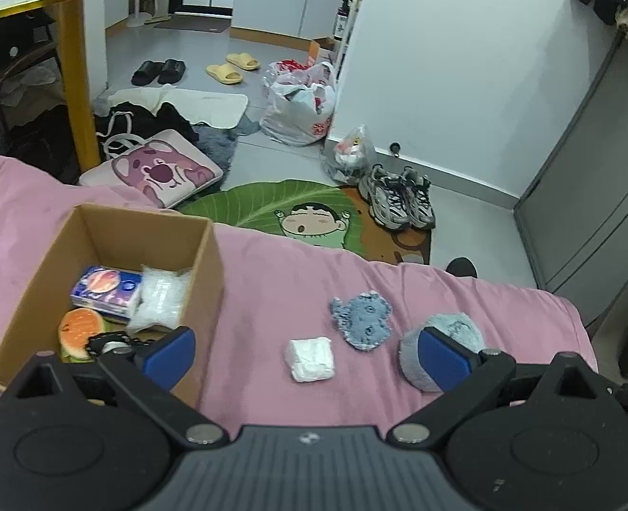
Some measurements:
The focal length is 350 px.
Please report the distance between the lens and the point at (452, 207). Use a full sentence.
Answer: The distance from the camera to the point at (452, 207) is 135.4 centimetres.
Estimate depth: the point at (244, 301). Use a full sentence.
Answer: Relative to the camera, the point at (244, 301) sits at a depth of 37.9 centimetres.
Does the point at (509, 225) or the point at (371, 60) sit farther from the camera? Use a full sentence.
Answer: Between the point at (509, 225) and the point at (371, 60), the one lying at greater depth is the point at (509, 225).
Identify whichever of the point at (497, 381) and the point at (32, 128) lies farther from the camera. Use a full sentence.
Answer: Comparing the point at (32, 128) and the point at (497, 381), the more distant object is the point at (32, 128).
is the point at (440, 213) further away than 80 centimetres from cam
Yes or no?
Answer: yes
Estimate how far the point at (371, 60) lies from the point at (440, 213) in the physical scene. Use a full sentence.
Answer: Taking depth into account, the point at (440, 213) and the point at (371, 60) are 63.5 centimetres apart.
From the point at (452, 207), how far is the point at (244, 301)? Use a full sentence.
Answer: The point at (452, 207) and the point at (244, 301) sit about 119.2 centimetres from each other.
